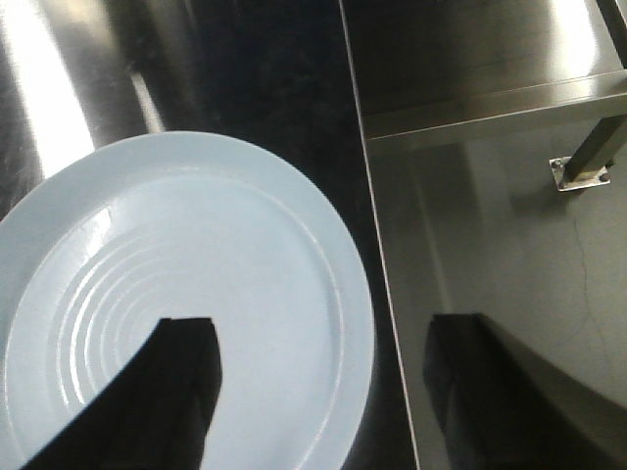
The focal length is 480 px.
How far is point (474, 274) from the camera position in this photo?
0.999m

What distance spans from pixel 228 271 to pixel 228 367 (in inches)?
1.66

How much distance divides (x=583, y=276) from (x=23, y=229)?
987 mm

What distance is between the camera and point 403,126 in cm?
69.7

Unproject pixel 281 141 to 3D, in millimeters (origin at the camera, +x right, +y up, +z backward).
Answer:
(-16, 38, -247)

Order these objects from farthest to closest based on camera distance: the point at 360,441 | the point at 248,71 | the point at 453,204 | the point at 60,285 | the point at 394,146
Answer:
the point at 453,204, the point at 394,146, the point at 248,71, the point at 60,285, the point at 360,441

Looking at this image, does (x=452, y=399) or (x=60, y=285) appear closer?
(x=452, y=399)

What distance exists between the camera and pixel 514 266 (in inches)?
38.94

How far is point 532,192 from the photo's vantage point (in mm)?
1039

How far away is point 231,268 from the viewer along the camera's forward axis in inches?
8.80

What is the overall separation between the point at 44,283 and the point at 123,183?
2.32 inches

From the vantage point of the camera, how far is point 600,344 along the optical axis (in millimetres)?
906

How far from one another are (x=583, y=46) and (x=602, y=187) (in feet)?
1.353

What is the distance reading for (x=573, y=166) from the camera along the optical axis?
92.4cm

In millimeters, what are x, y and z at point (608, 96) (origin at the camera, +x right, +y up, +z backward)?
(396, 162, -662)

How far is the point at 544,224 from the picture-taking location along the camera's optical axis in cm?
100.9

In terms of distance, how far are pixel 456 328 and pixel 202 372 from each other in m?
0.053

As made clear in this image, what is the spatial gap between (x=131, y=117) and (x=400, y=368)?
0.192 m

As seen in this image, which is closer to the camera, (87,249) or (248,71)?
(87,249)

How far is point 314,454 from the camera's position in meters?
0.192

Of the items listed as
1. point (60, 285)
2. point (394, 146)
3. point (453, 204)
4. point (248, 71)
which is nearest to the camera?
point (60, 285)

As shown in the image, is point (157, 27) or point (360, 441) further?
point (157, 27)

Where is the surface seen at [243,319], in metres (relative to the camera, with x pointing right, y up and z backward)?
(-0.031, -0.045, -0.215)
